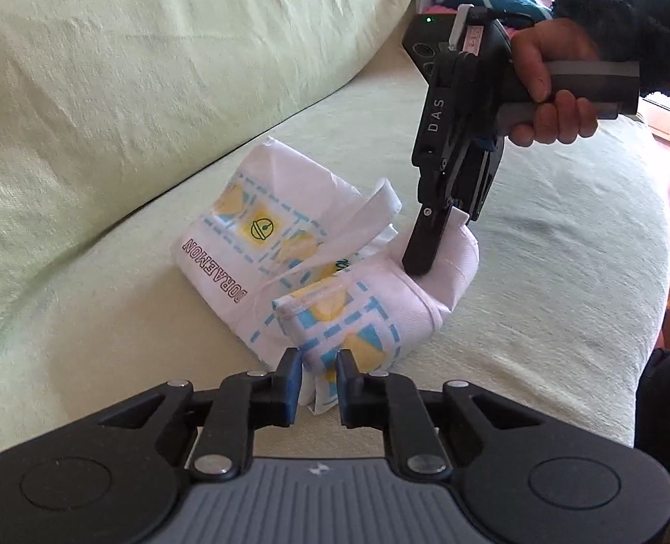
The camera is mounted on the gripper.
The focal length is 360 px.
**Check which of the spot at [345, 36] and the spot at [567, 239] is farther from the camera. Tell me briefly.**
The spot at [345, 36] is further away.

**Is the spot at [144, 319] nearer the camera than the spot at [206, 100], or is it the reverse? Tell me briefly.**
The spot at [144, 319] is the nearer one.

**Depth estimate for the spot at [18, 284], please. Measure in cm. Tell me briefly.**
I'd estimate 34.3 centimeters.

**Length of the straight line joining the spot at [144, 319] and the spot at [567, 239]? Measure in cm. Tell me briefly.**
roughly 35.8 centimeters

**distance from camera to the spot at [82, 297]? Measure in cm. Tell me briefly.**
Somewhere near 30.8 centimeters.

